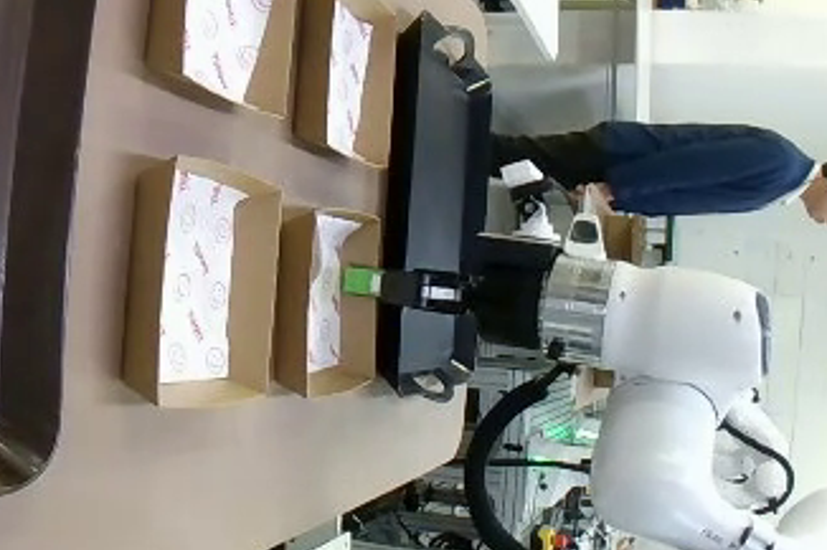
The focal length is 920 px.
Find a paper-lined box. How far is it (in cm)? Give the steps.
Position in the image: (204, 254)
Edge pixels: (193, 406), (211, 163)
Size in pixels = √((211 − 193)² + (406 − 163)²) = 244 px
Real size ≈ 15.7 cm
Distance = focal length × real size ÷ size in pixels = 920 × 15.7 ÷ 244 = 59.2 cm
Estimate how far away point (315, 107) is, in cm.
68.8
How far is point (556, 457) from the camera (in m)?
2.818
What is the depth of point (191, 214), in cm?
57.3
